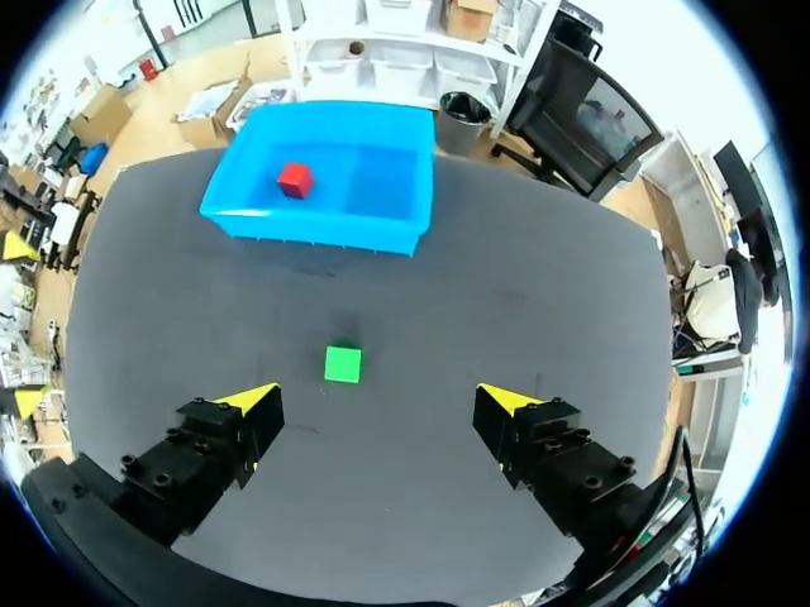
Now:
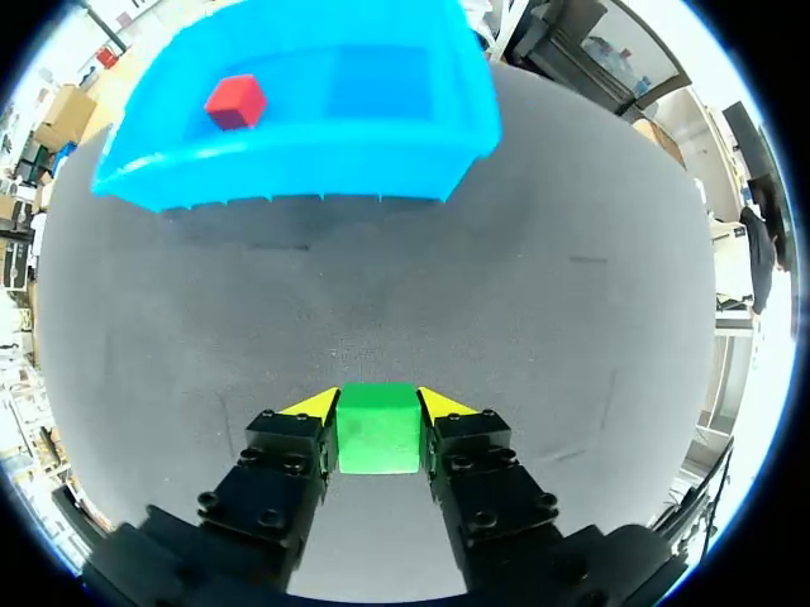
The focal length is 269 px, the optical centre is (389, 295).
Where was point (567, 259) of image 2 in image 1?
[489, 294]
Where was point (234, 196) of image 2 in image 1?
[291, 238]
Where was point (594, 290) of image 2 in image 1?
[511, 315]
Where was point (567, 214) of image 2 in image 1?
[493, 266]
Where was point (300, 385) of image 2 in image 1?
[316, 352]
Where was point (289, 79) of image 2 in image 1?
[327, 166]
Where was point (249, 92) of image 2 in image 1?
[305, 177]
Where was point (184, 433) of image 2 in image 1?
[221, 385]
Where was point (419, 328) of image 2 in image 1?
[389, 325]
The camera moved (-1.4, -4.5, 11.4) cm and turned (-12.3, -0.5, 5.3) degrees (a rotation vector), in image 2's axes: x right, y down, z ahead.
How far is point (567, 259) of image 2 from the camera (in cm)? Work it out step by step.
In image 1: (489, 294)
Lens distortion: too large to triangulate
Estimated depth ≈ 15.2 cm
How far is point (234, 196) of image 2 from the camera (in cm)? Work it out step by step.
In image 1: (291, 238)
Lens distortion: too large to triangulate
Estimated depth ≈ 13.6 cm
